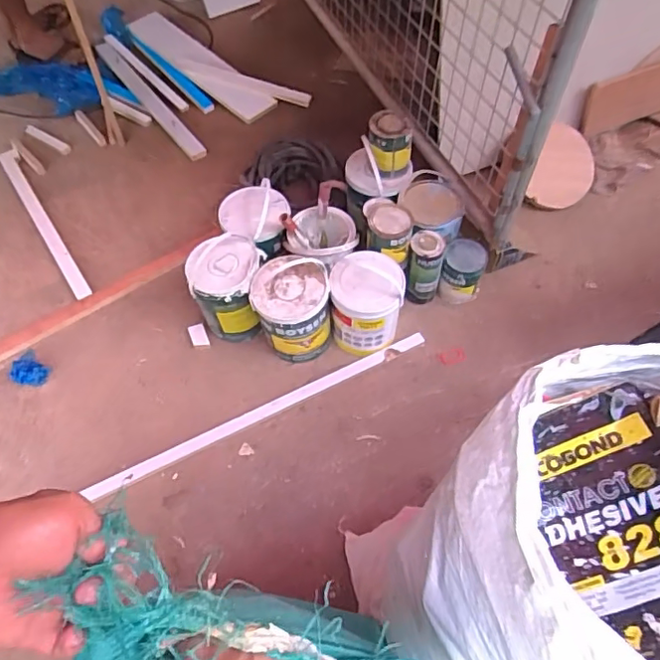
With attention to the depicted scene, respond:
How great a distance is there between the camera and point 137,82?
2.004 meters

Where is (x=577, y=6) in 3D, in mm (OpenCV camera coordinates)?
(427, -557, 952)

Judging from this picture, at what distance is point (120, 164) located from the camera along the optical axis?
1867mm

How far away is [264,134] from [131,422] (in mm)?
1122

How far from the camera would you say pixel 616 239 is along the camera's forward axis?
160.7cm

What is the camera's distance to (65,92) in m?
2.008

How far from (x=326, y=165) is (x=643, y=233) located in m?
0.938

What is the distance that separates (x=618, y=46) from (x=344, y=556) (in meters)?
1.578

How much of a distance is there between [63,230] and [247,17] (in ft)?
4.365

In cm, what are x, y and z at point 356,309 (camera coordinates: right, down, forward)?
(6.0, -4.6, 125.1)

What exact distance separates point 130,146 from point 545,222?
1399 mm

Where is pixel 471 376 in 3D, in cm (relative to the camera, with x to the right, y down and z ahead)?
(35.1, 11.4, 136.9)

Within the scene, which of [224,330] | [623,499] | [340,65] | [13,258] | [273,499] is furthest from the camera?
[340,65]

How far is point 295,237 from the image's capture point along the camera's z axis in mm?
1354

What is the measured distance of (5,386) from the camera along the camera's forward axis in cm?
140.0

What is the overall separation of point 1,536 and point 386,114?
4.334 feet

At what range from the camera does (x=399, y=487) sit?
1231mm

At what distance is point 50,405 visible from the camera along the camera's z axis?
137.3 cm

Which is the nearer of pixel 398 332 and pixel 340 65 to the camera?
pixel 398 332

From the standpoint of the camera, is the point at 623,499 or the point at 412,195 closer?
the point at 623,499

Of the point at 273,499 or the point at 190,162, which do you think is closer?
the point at 273,499

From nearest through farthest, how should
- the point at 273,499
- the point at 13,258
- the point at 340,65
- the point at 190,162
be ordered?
the point at 273,499 → the point at 13,258 → the point at 190,162 → the point at 340,65

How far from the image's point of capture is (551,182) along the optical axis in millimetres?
1613
